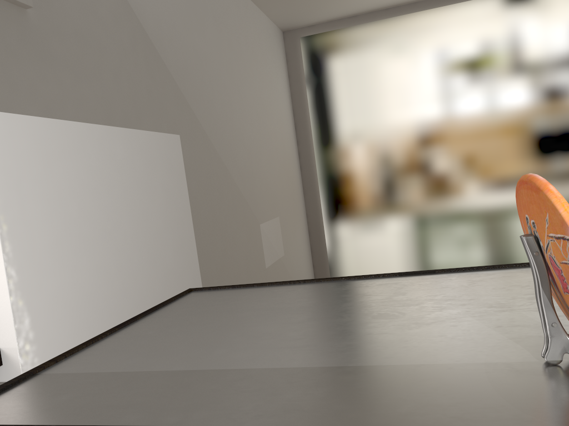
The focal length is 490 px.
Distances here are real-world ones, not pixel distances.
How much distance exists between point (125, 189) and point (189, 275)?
575mm

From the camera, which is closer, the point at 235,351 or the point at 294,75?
the point at 235,351

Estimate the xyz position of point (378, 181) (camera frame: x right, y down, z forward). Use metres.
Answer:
(0.83, -0.28, 4.35)

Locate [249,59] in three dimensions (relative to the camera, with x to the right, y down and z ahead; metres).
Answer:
(-0.24, -1.08, 3.47)

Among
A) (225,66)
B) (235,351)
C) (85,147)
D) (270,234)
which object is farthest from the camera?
(270,234)

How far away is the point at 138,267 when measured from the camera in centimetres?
187

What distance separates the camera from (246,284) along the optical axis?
3.65 feet

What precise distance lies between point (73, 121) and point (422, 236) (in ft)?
10.9

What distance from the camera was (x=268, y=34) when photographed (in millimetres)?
4021

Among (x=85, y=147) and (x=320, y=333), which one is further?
(x=85, y=147)

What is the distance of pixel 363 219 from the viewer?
174 inches

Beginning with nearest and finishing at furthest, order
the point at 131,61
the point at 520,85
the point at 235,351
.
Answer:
1. the point at 235,351
2. the point at 131,61
3. the point at 520,85

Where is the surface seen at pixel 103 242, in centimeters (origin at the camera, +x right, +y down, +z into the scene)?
(-62, 10, 168)

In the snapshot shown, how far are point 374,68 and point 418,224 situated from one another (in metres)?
1.41

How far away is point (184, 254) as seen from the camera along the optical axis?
2.23m

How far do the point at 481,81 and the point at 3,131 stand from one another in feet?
12.2

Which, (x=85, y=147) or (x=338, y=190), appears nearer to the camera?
(x=85, y=147)

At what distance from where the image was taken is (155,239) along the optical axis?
201 centimetres

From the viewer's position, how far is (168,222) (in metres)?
2.12

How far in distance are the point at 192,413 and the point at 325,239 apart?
13.4ft

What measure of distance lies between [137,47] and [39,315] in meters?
1.18

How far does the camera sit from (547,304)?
485 millimetres

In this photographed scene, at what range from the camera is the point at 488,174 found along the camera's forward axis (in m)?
4.11
